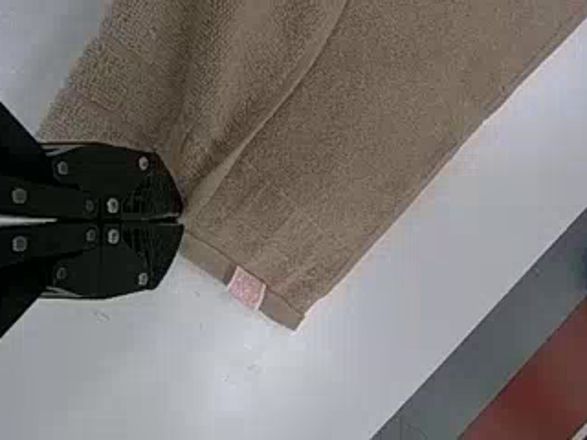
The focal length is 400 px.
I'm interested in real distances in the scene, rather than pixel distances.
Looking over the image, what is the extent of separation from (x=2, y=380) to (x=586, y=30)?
1.567ft

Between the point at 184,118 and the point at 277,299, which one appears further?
the point at 277,299

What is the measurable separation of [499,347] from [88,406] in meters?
1.82

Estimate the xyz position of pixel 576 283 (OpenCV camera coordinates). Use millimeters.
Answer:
(1293, 290, 1734)

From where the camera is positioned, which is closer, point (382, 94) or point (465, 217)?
point (382, 94)

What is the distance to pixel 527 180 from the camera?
0.33m

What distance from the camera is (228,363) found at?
296 mm

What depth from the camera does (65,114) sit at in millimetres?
215

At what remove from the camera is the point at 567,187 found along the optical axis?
0.35m

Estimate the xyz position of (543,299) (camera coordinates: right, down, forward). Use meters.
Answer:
(1.111, 0.355, 1.696)

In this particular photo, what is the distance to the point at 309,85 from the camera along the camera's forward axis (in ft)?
0.81

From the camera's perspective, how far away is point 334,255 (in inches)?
11.39

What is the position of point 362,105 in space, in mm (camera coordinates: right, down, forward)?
(45, -75, 258)

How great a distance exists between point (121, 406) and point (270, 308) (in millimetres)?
121

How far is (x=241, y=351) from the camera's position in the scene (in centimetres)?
29.6

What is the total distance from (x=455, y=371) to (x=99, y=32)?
1.81 m

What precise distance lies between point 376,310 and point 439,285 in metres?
0.06

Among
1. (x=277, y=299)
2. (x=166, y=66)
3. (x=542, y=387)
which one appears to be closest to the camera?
(x=166, y=66)

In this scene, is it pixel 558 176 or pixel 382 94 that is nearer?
pixel 382 94

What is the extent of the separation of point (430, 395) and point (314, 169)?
1685mm

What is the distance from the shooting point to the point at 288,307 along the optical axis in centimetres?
29.1

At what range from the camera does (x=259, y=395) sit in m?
0.31

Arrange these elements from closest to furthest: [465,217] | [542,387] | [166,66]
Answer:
[166,66], [465,217], [542,387]
